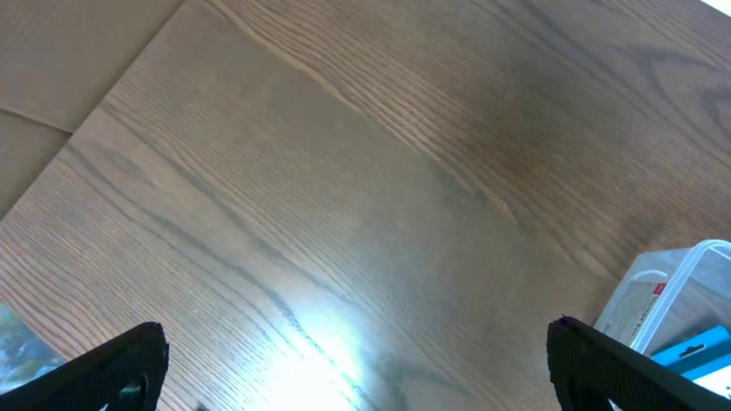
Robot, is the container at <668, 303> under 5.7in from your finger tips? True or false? false
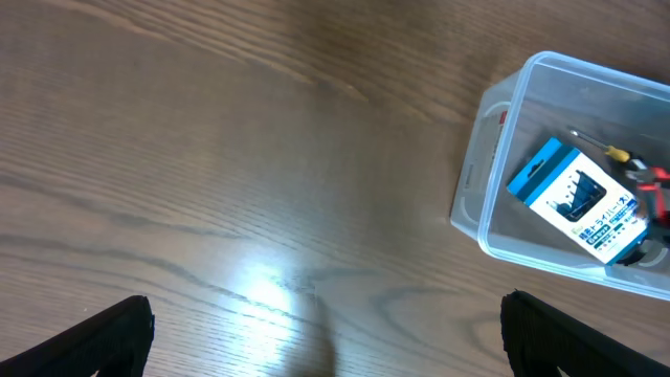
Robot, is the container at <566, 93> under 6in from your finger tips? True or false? false
